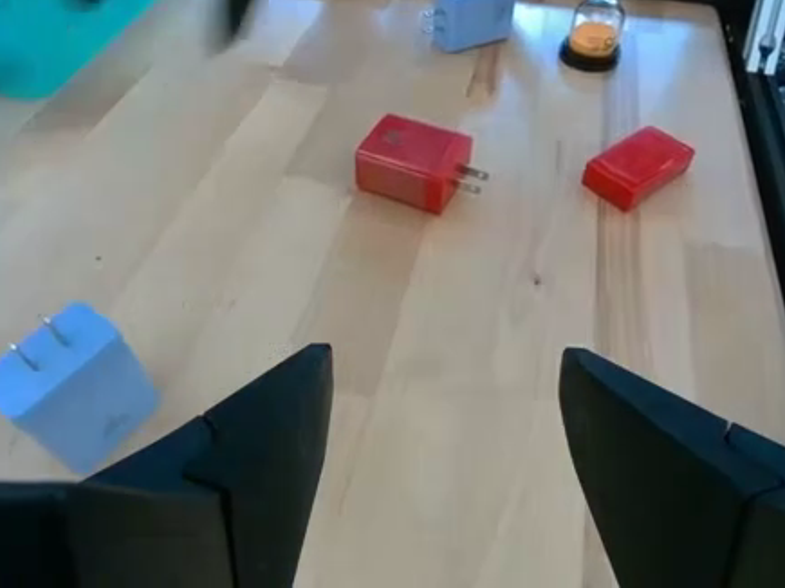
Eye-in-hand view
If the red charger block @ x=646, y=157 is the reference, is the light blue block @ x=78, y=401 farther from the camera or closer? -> Closer.
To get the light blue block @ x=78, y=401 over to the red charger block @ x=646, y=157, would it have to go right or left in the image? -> Right.
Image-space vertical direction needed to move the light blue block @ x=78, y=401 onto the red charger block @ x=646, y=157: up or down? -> Up.
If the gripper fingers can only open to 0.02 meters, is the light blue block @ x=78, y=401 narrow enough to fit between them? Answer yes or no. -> No.
